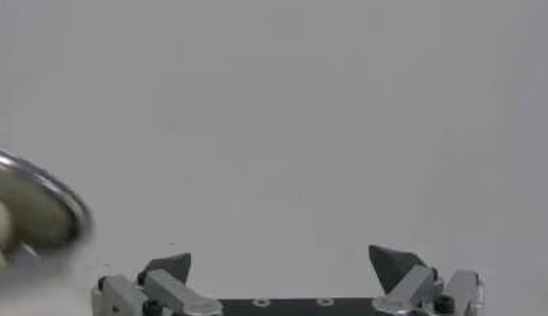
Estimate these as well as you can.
(1) Give the depth of the surface at (355, 283) relative to the camera. Roughly is fine. Spell it out.
Solution: Fifty-three centimetres
(2) Give me the depth of the surface at (375, 109). Roughly is fine. Spell it out.
Solution: Fifty-four centimetres
(3) Along the viewing direction, how far away is the surface at (392, 191)? Roughly is fine. Spell it out.
Solution: Fifty-two centimetres
(4) Please tell me the depth of the surface at (431, 250) as seen from the camera. Roughly is fine. Spell it out.
Solution: Fifty centimetres
(5) Checking: how far is the surface at (407, 198) from my camera right now? Roughly is fine. Spell it out.
Solution: Fifty-two centimetres
(6) Would you say the surface at (492, 86) lies more than 21 centimetres from where the camera is? Reply YES or NO.
Solution: YES
(7) What's the range from the camera to the surface at (321, 256)? Roughly is fine. Spell it out.
Solution: Fifty-four centimetres
(8) dist the surface at (375, 109) to the surface at (431, 250)? Roughly is fine. Spell it out.
Solution: Eighteen centimetres
